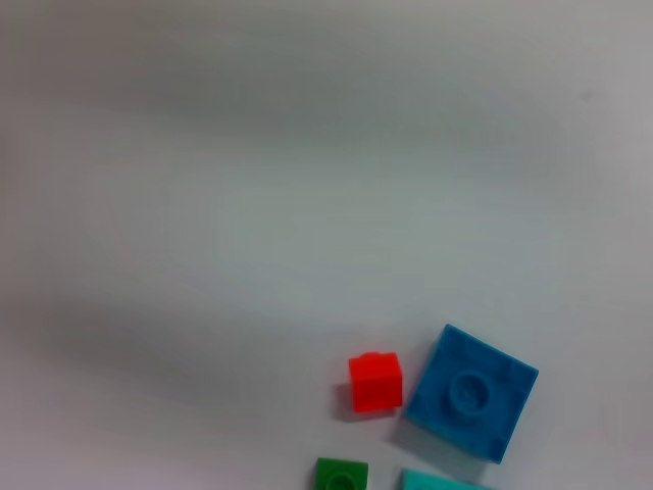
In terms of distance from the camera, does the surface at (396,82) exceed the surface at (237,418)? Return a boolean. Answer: True
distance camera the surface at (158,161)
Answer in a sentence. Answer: The distance between the lens and the surface at (158,161) is 0.226 m.
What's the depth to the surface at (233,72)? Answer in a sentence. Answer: The surface at (233,72) appears at a camera distance of 0.238 m.
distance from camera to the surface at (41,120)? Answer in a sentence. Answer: As far as I can tell, the surface at (41,120) is 0.231 m from the camera.
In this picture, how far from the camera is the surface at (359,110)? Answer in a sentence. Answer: The surface at (359,110) is at a depth of 0.233 m.
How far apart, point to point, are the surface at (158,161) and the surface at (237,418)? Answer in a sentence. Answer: The actual distance between the surface at (158,161) and the surface at (237,418) is close to 0.095 m.
